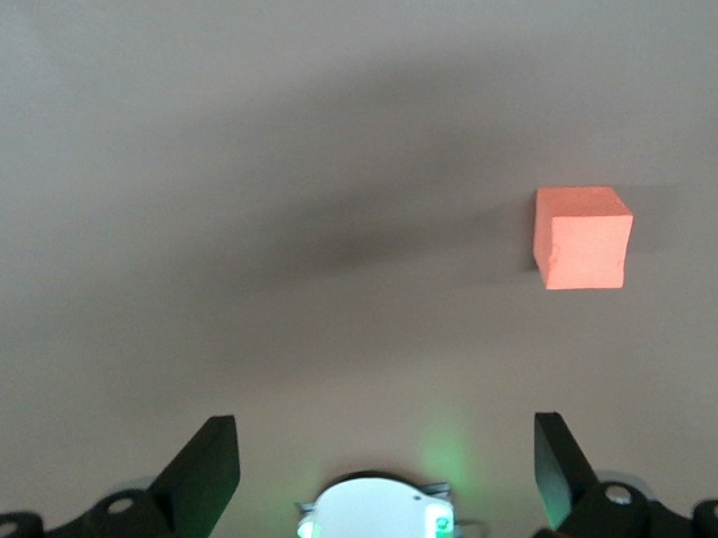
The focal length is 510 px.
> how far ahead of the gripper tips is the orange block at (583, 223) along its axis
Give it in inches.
8.0in or so.
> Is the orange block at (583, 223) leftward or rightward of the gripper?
Right, that's it.
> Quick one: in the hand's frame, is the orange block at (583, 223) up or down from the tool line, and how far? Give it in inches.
The gripper should go 1.9in up.
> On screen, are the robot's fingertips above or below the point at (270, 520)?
In the 2D image, the robot's fingertips are above the point at (270, 520).
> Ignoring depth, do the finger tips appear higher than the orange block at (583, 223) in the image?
No.
